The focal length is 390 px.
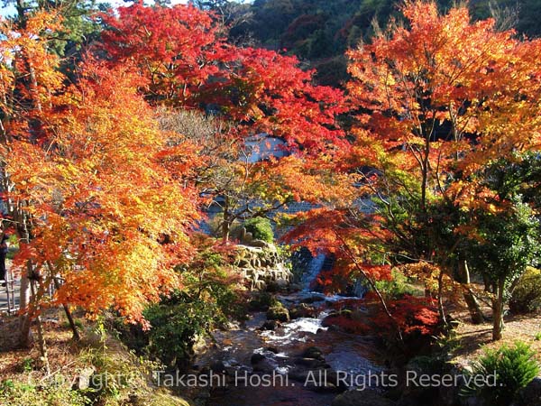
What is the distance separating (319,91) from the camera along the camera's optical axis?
13.4 metres

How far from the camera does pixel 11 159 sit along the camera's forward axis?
5.89 m

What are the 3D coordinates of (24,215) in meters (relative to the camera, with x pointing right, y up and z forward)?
(-3.99, -0.20, 6.41)

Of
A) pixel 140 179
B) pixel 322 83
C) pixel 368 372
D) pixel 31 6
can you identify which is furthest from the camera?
pixel 322 83

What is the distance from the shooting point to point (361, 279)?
13555 mm

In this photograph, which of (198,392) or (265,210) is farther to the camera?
(265,210)

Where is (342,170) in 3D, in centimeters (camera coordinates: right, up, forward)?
(177, 81, 973)

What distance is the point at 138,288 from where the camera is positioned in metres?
6.13

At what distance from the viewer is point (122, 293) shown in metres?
5.49

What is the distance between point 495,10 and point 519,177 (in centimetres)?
2045

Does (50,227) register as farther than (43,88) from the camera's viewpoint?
No

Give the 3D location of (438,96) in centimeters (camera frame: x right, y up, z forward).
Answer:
(309, 195, 725)

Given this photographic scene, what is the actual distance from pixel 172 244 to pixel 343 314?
703 cm

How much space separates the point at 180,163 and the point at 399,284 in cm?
705

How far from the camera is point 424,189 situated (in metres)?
8.12

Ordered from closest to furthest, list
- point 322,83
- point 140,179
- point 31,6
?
1. point 140,179
2. point 31,6
3. point 322,83

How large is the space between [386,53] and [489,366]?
5854mm

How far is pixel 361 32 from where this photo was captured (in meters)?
30.4

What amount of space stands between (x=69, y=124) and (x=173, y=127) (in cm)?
368

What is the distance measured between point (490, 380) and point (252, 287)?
10.6 meters

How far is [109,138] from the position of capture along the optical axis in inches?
284

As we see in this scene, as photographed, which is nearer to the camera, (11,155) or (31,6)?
(11,155)

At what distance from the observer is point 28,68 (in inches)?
289
